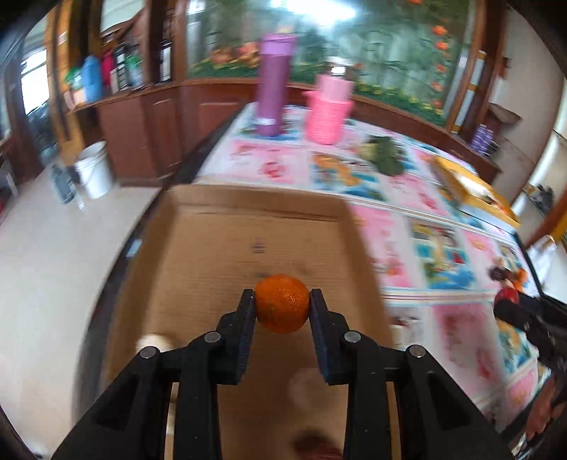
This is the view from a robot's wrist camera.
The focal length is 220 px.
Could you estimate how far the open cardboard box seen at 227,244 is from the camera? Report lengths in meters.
0.217 meters

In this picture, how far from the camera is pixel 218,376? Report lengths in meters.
0.064 meters

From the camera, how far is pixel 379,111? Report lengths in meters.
1.041 meters

